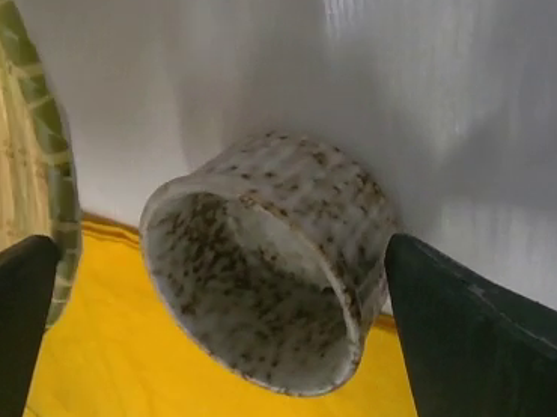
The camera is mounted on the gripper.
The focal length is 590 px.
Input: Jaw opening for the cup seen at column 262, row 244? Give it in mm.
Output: About 68 millimetres.
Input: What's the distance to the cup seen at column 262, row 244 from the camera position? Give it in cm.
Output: About 18.6 centimetres.
